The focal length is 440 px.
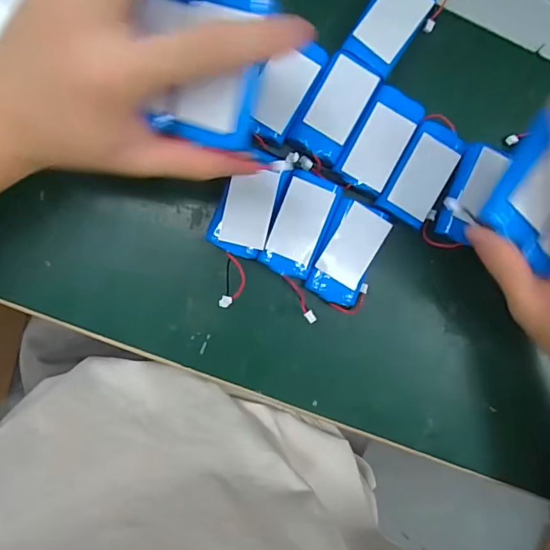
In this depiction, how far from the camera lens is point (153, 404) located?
1.154 ft

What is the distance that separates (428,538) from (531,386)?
3.169 feet

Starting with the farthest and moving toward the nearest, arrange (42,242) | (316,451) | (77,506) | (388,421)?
1. (316,451)
2. (388,421)
3. (42,242)
4. (77,506)

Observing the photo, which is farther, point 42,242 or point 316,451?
point 316,451

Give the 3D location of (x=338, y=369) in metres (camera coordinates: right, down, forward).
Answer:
(0.047, 0.069, 0.325)

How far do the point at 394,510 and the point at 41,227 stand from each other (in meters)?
1.07

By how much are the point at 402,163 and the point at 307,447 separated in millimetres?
272

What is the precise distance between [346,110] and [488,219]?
4.44 inches

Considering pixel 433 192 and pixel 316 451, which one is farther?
pixel 316 451

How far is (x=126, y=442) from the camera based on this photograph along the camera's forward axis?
1.016 feet

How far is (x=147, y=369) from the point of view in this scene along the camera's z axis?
1.242 feet

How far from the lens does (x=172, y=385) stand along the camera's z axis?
379 mm

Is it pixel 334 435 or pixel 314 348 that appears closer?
pixel 314 348

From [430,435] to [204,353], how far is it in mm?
177

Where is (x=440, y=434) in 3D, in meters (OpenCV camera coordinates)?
(0.123, 0.118, 0.329)

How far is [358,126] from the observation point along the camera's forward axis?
0.29m

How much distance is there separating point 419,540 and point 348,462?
0.84 m

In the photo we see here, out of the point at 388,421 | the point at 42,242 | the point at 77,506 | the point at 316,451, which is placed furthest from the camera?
the point at 316,451

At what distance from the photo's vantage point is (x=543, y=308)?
0.812 feet

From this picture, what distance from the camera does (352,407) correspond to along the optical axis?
0.32 meters

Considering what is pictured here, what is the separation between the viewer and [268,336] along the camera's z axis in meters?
0.31

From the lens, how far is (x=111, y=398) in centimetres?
33.2

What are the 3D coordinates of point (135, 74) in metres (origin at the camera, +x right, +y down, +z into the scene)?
(-0.062, -0.089, 0.198)
